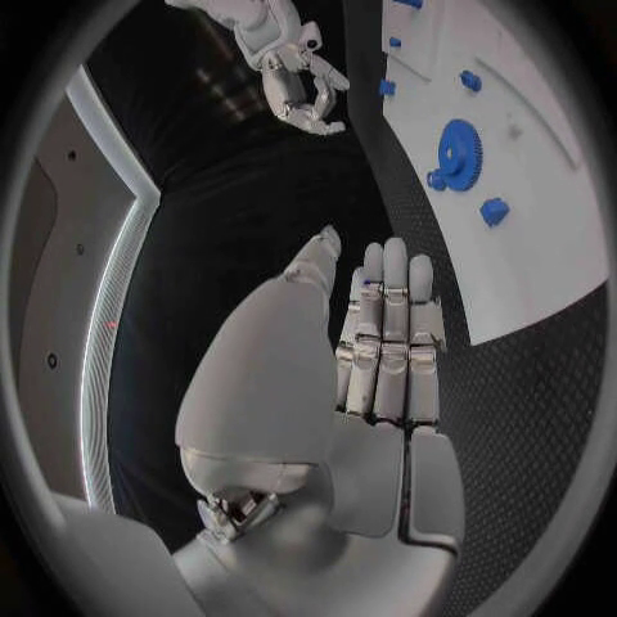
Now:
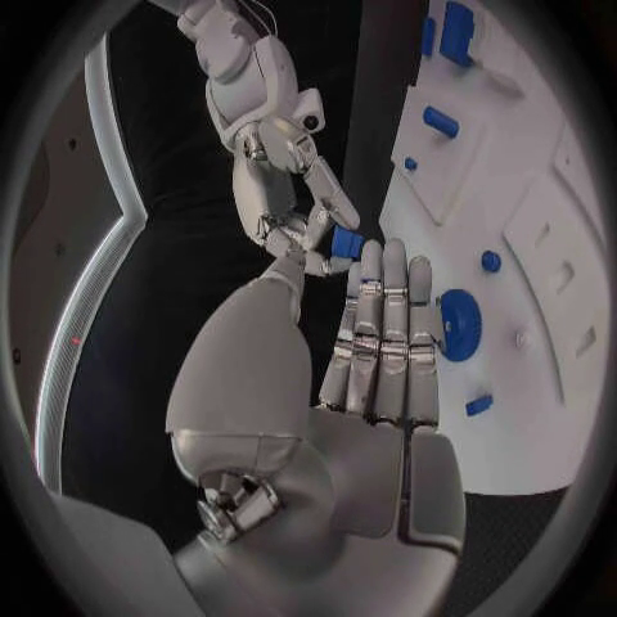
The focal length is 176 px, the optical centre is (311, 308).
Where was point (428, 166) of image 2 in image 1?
[409, 38]
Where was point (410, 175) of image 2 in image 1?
[398, 53]
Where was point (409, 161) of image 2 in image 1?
[393, 40]
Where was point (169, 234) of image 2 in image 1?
[182, 202]
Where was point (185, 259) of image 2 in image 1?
[202, 217]
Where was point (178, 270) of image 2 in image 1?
[196, 229]
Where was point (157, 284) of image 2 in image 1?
[178, 248]
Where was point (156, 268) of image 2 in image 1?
[175, 235]
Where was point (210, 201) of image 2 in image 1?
[217, 159]
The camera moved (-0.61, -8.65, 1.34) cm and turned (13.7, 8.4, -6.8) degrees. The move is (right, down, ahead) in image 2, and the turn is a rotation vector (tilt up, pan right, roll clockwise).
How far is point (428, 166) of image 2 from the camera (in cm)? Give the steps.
Same point in image 1: (409, 38)
Lens distortion: too large to triangulate
Estimated depth ≈ 14.8 cm
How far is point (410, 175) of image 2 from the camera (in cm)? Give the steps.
Same point in image 1: (398, 53)
Lens distortion: too large to triangulate
Estimated depth ≈ 18.4 cm
